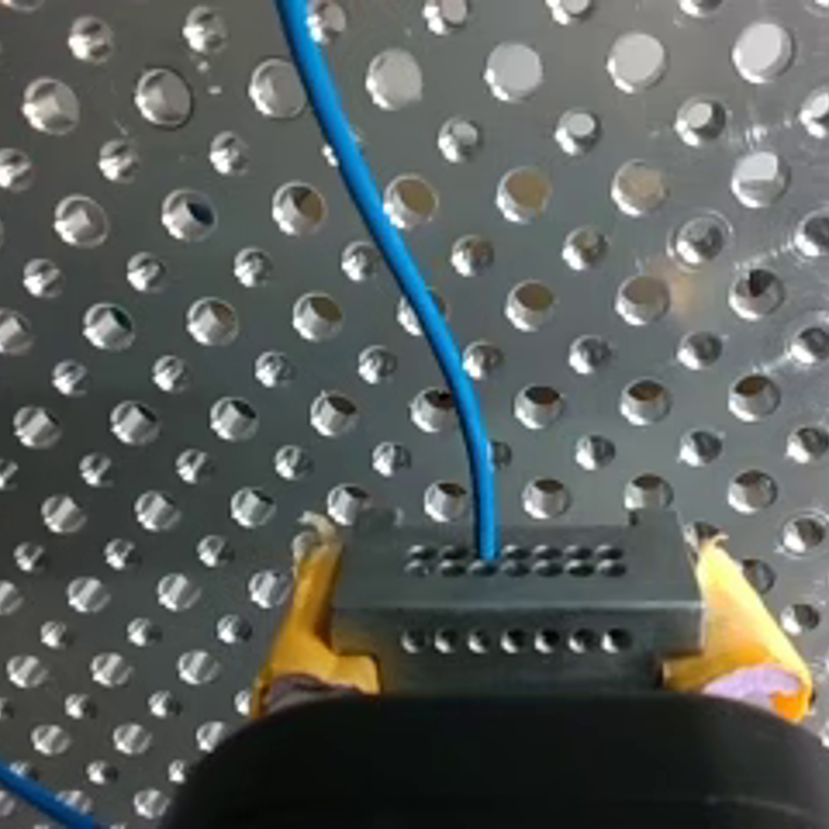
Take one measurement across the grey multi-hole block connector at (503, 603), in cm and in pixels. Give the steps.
Actual span ≈ 4.1 cm
Opposite edges: (332, 605), (698, 601)
Span in pixels = √((698 − 332)² + (605 − 601)²) = 366 px
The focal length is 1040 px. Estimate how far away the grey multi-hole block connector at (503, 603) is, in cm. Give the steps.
Depth = focal length × actual span / span in pixels = 1040 × 4.1 / 366 = 11.7 cm
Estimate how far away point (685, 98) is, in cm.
17.1
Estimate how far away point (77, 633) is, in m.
0.231
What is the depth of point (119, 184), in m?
0.185
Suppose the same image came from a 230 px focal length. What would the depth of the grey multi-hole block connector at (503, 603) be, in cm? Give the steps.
Depth = focal length × actual span / span in pixels = 230 × 4.1 / 366 = 2.6 cm
